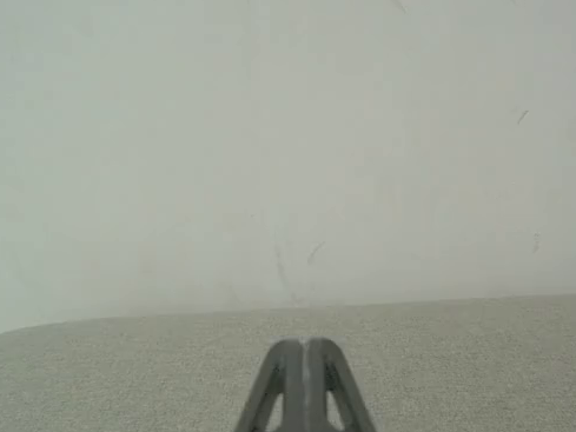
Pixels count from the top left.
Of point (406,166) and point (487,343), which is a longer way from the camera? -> Point (406,166).
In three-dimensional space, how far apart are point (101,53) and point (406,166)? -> Around 29.9 centimeters.
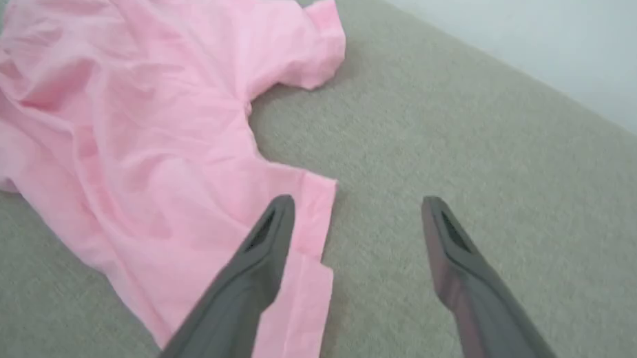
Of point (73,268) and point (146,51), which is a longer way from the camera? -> Point (146,51).
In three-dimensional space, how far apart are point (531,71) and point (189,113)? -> Around 46.2 centimeters.
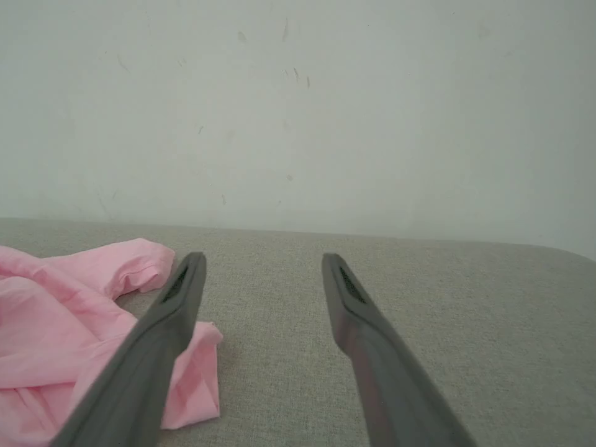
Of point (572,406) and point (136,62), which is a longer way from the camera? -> Point (136,62).
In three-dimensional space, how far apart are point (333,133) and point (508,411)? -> Around 39.6 centimeters.
